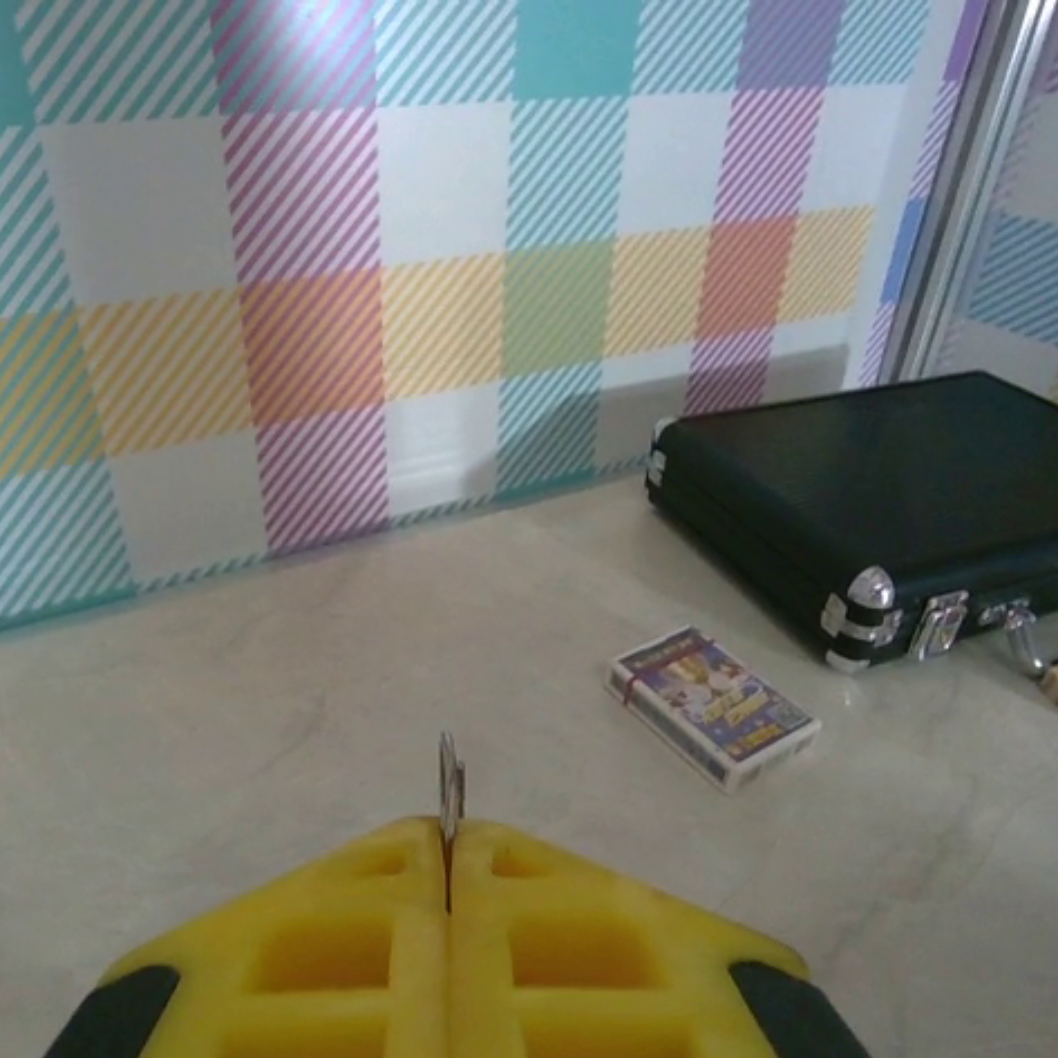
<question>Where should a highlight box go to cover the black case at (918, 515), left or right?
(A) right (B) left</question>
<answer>A</answer>
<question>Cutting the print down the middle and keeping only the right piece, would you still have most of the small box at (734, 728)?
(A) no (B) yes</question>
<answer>B</answer>
